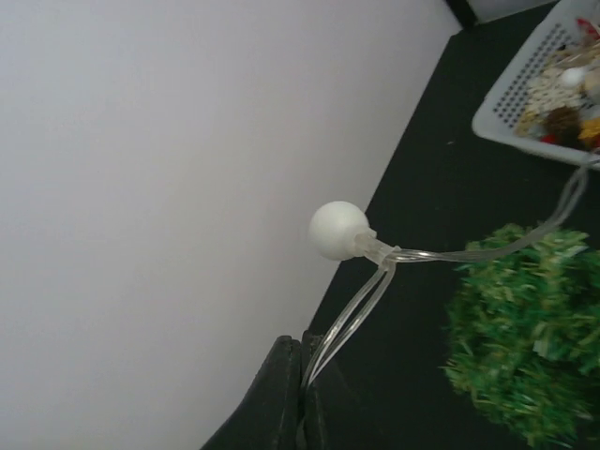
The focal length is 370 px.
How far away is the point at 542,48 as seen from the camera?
572 mm

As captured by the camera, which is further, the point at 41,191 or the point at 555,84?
the point at 555,84

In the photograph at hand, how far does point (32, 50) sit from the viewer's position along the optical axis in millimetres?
482

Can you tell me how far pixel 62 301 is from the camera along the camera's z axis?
551 millimetres

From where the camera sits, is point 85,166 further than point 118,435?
No

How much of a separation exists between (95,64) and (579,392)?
66.2cm

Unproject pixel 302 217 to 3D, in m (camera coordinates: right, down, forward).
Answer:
(0.002, -0.020, 0.755)

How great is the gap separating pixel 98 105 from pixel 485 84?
710 mm

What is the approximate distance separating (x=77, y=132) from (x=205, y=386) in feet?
1.633

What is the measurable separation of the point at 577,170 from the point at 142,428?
0.830m

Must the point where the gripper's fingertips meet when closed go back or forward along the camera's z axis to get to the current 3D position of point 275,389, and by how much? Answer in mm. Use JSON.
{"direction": "back", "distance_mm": 32}

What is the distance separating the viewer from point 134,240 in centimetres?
59.1

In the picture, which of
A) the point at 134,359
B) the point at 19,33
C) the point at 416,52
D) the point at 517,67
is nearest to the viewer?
the point at 19,33

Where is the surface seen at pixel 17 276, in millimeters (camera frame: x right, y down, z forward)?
(-403, 69, 516)

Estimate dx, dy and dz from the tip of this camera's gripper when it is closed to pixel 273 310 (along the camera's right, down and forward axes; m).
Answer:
(-0.059, 0.138, 0.662)

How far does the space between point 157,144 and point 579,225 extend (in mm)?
633

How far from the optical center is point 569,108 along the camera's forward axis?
0.546 metres

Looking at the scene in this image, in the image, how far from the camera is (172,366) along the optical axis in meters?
0.662

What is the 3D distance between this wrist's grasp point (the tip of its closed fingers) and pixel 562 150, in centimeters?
50.6

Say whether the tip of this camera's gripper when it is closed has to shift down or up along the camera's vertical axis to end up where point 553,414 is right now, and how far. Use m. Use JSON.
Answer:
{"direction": "down", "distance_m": 0.102}

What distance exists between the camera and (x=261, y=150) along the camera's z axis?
68.0cm

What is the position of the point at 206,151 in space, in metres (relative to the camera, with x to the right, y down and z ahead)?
(-0.162, -0.130, 0.627)

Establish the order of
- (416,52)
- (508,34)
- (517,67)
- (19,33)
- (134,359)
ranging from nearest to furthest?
(19,33) < (517,67) < (134,359) < (508,34) < (416,52)

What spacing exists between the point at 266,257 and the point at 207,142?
0.245 meters

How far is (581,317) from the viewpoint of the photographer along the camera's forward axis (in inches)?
9.97

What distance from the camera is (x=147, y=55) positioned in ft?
1.820

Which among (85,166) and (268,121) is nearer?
(85,166)
